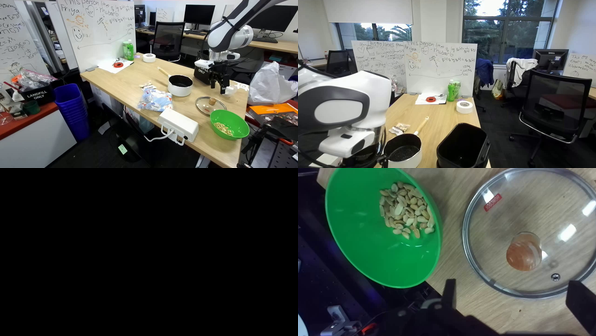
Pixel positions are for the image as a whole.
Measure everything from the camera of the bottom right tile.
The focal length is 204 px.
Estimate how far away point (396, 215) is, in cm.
28.4
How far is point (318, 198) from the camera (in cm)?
32.6
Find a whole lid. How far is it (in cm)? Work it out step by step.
Pixel: (547, 211)
Endpoints: (474, 271), (594, 190)
Size in the image = sqrt((594 - 474)**2 + (271 - 190)**2) = 145 px
Physical size ~ 17.2 cm
Distance = focal length * physical size / size in the image = 204 * 17.2 / 145 = 24.2 cm
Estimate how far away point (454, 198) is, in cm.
26.3
